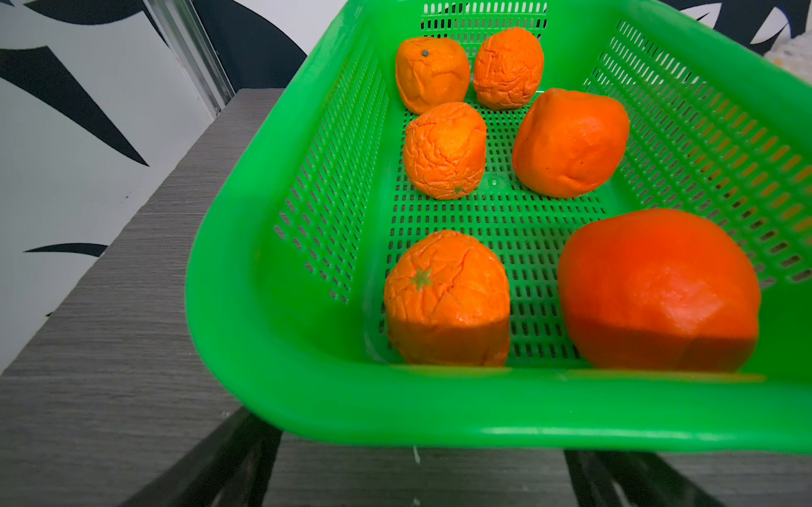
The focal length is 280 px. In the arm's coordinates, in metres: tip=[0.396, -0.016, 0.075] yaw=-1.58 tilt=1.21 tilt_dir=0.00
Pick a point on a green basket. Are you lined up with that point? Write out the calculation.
Green basket: at (439, 416)
Going straight down, the gripper lands at: (413, 404)
Offset right in the image ≈ 0.006 m
Offset up in the image ≈ -0.013 m
Image right, in the arm's axes = (cos(yaw), sin(yaw)) = (cos(-1.58), sin(-1.58)) = (-0.009, -1.000)
Image up, in the arm's axes = (-sin(yaw), cos(yaw)) = (1.000, -0.009)
Move = offset right × image right + offset up × image up = 0.006 × (-0.009, -1.000) + (-0.013) × (1.000, -0.009) = (-0.013, -0.006) m
Goal = tip + move = (0.396, -0.016) + (-0.013, -0.006) = (0.383, -0.022) m
Distance to move = √((-0.013)² + (-0.006)²) = 0.014 m
Lined up (within 0.02 m)? 0.014 < 0.02, so yes
